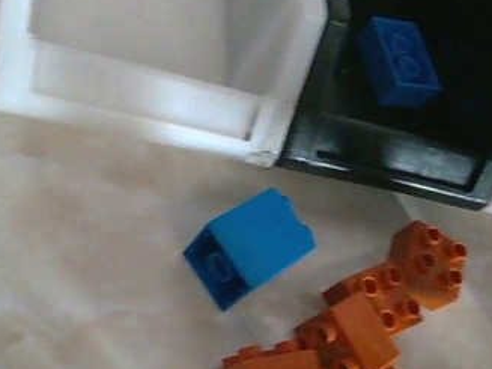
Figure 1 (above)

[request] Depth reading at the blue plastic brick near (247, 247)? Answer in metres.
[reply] roughly 0.233 m
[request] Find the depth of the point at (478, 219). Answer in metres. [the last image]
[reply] roughly 0.345 m
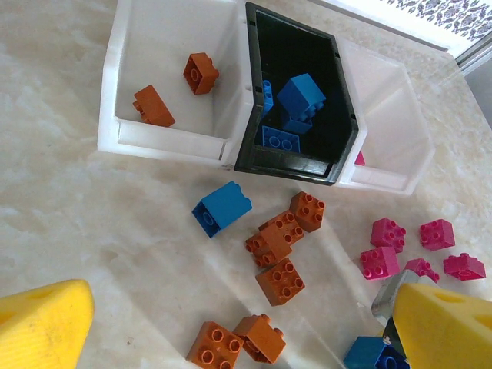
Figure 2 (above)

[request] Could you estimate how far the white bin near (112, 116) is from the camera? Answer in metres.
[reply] roughly 0.237 m
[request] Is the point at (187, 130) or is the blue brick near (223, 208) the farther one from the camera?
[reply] the point at (187, 130)
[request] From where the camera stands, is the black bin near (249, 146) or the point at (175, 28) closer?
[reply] the black bin near (249, 146)
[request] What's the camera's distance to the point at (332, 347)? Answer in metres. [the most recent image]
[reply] roughly 0.288 m
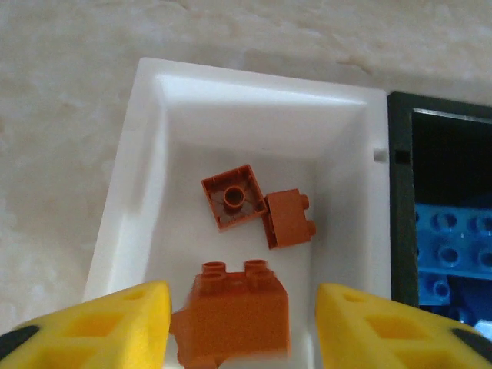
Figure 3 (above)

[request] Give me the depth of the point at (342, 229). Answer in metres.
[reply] roughly 0.157 m
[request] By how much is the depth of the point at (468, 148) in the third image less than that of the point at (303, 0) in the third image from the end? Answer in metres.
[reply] 0.075 m
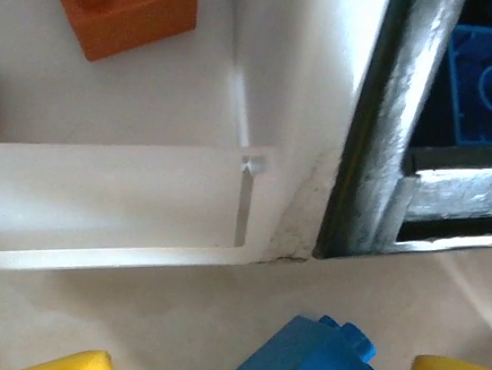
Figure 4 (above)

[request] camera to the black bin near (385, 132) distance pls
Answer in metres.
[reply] roughly 0.074 m
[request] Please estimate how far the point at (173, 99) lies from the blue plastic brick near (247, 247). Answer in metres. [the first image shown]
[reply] roughly 0.067 m
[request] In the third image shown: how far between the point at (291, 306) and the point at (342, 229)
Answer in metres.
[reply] roughly 0.067 m
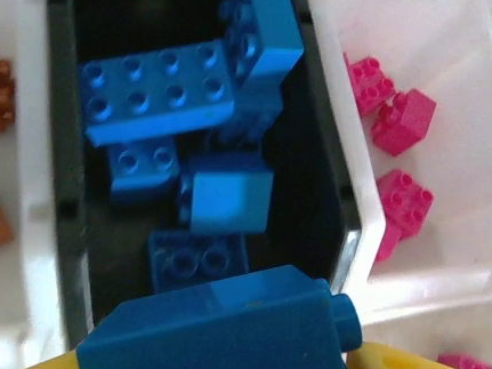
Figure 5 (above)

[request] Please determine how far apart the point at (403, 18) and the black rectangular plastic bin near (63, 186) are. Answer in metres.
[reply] roughly 0.222 m
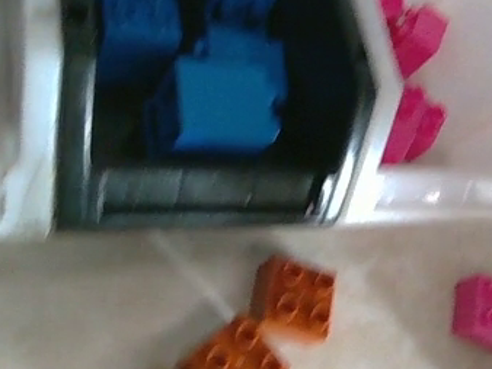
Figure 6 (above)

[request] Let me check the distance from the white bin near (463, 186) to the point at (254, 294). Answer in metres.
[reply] roughly 0.119 m
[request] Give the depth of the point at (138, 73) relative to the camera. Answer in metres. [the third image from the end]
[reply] roughly 0.125 m
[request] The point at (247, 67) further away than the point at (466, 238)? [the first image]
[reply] no
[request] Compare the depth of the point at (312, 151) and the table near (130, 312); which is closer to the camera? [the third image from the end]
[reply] the point at (312, 151)
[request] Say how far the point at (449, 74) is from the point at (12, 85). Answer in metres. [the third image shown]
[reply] roughly 0.340 m
